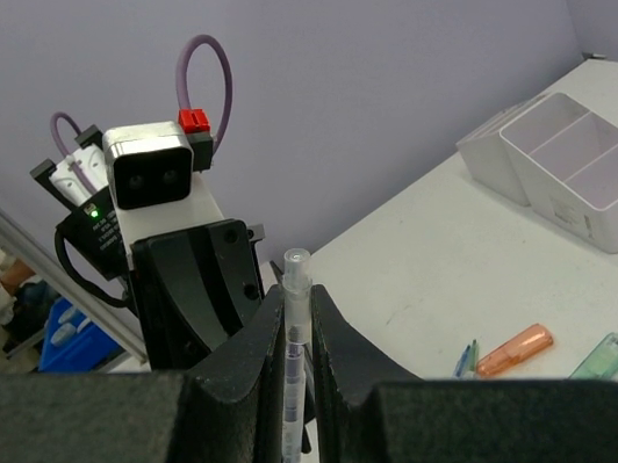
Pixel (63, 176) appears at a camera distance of 47.7 cm.
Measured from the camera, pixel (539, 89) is 89.7 cm away.
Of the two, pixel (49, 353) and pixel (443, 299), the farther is pixel (49, 353).
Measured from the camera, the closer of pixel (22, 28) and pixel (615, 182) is pixel (615, 182).
